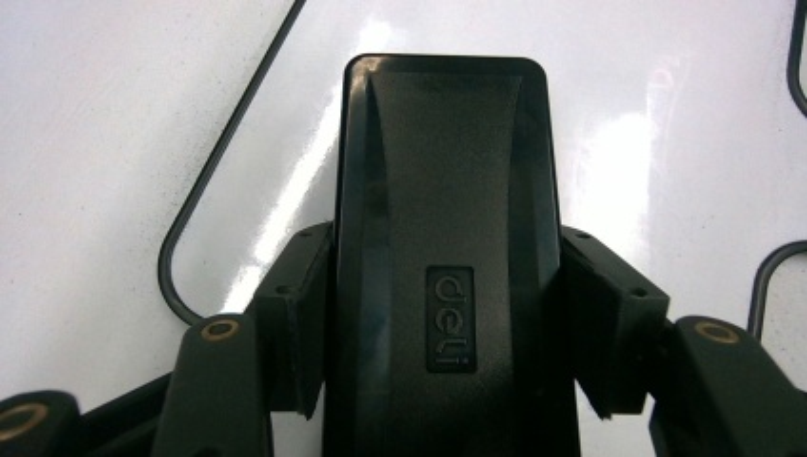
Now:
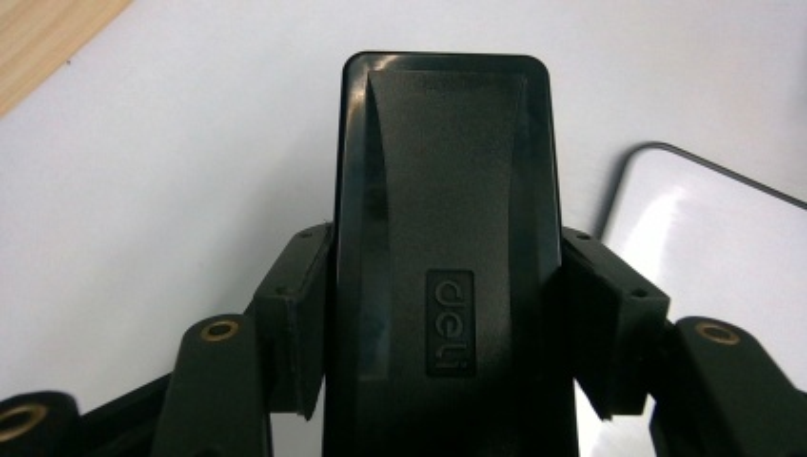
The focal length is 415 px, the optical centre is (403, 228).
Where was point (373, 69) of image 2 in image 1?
moved
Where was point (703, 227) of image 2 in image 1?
out of view
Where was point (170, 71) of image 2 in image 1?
out of view
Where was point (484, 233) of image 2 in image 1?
moved
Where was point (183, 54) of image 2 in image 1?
out of view
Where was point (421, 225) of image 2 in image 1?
moved
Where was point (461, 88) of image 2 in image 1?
moved
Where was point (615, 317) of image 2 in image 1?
on the gripper
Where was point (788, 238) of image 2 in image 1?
out of view
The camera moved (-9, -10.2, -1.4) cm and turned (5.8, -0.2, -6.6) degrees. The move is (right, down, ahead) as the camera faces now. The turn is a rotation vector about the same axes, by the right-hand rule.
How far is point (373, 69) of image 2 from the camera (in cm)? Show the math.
In image 1: it moved, so can't triangulate
Estimated depth: about 9.0 cm
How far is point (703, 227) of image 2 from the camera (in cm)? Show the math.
In image 1: out of view, so can't triangulate
Estimated depth: about 17.9 cm
